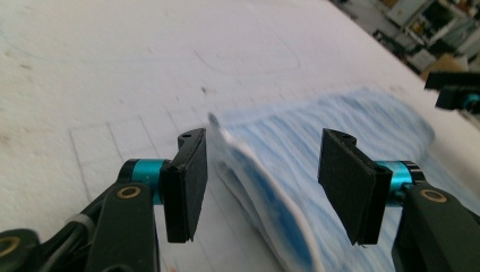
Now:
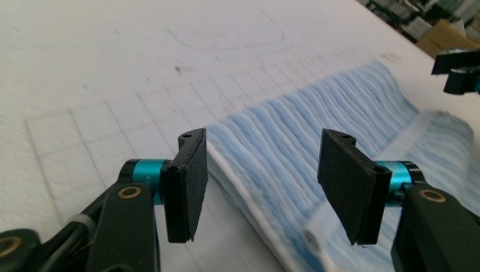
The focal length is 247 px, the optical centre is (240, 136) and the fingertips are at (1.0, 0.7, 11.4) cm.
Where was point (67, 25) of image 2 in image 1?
[107, 43]
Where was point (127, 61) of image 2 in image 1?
[159, 80]
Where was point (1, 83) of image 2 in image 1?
[50, 94]
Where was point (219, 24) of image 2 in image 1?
[241, 49]
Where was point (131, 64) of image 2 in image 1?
[163, 82]
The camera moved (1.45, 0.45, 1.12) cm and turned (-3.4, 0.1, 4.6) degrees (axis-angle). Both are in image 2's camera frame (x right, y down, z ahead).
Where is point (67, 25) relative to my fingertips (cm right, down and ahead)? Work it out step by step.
Same point in image 1: (107, 43)
Lens distortion: small
With the camera's turn undone = (107, 43) rotated by (3.4, -0.1, -4.6) degrees = (96, 37)
Shift in x = 96 - 67 = 29 px
Pixels from centre = 96 - 240 = -144 px
Depth = (focal length * move right - pixels from centre * move ahead) / shift = (247 * 1.45 - (-144) * 1.12) / 29 = (358.15 - (-161.28)) / 29 = 519.43 / 29 = 17.9 cm
Right of the camera ~ -12.7 cm
Down from the camera ~ -8.1 cm
Offset = (right, down, depth) - fingertips = (-12.7, -8.1, 17.9) - (1.0, 0.7, 11.4) = (-13.7, -8.8, 6.5) cm
Would the fingertips close on that exact spot? no
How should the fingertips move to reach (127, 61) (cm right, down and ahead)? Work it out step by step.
Same point in image 1: (159, 80)
Lens distortion: small
With the camera's turn undone = (159, 80) rotated by (3.4, -0.1, -4.6) degrees = (152, 71)
Shift in x = 152 - 127 = 25 px
Pixels from centre = 152 - 240 = -88 px
Depth = (focal length * move right - pixels from centre * move ahead) / shift = (247 * 1.45 - (-88) * 1.12) / 25 = (358.15 - (-98.56)) / 25 = 456.71 / 25 = 18.3 cm
Right of the camera = (x - centre x) * depth / focal length = (127 - 240) * 18.3 / 247 = -8.4 cm
Down from the camera = (y - centre y) * depth / focal length = (61 - 136) * 18.3 / 247 = -5.6 cm
Offset = (right, down, depth) - fingertips = (-8.4, -5.6, 18.3) - (1.0, 0.7, 11.4) = (-9.4, -6.3, 6.9) cm
Would the fingertips close on that exact spot? no
